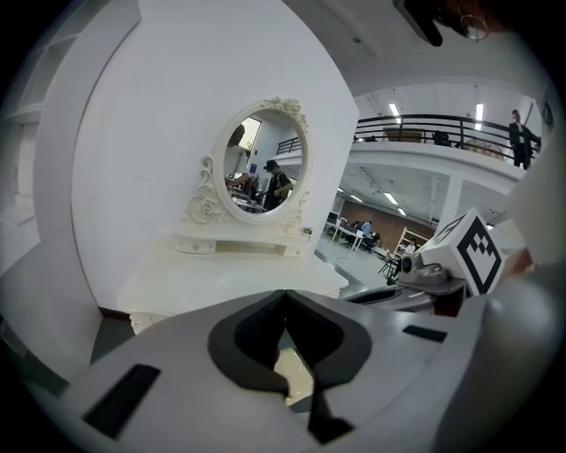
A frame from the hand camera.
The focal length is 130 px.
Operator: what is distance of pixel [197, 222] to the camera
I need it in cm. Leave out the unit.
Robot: 52.0
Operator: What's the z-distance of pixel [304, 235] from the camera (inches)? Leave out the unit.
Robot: 33.8
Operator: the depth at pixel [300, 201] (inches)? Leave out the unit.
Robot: 30.4
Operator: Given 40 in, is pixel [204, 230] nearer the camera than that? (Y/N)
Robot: Y
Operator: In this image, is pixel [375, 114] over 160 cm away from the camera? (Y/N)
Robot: Y
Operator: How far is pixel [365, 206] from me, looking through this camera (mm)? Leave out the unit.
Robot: 5243
